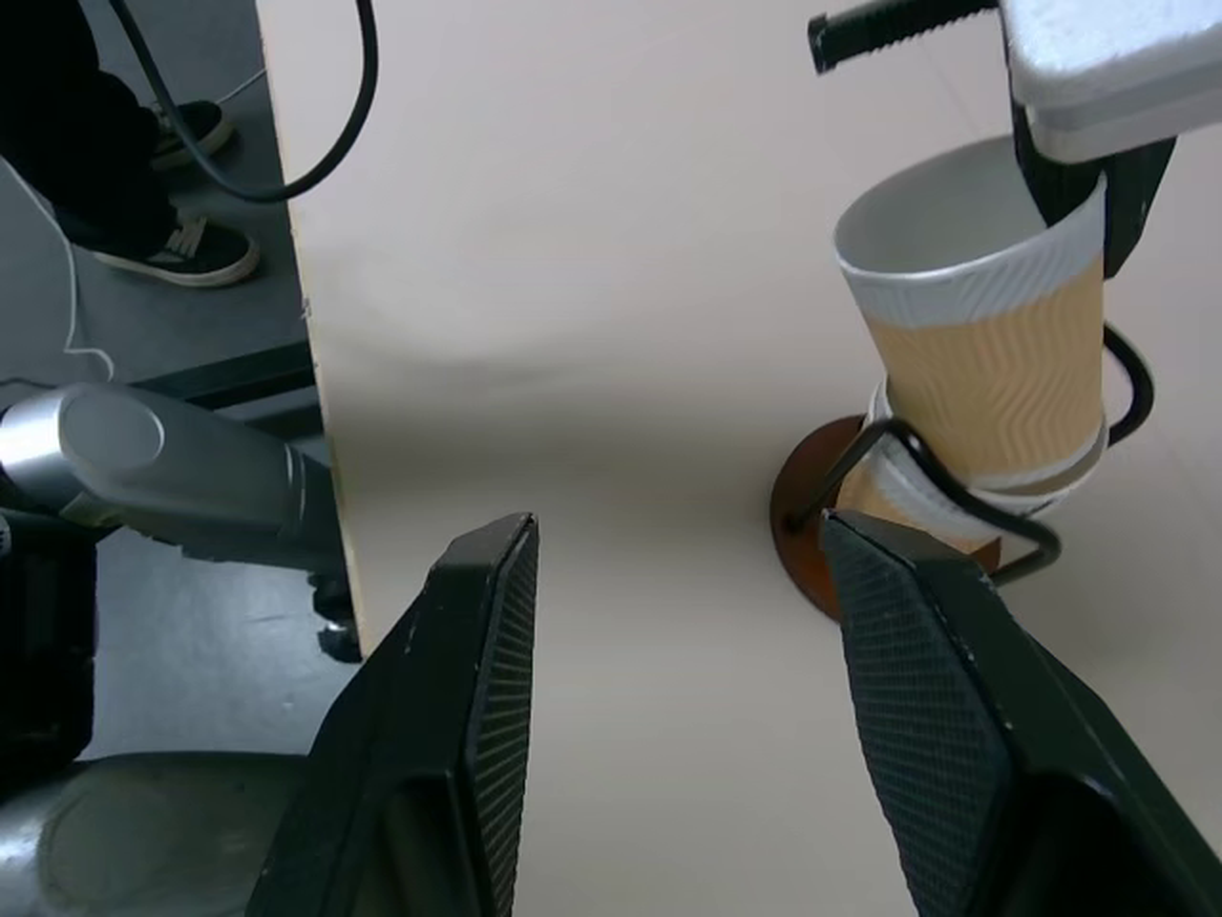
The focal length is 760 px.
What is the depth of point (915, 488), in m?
0.252
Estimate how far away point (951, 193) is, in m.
0.212
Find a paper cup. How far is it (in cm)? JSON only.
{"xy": [978, 297], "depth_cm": 19.0}
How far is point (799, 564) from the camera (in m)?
0.339
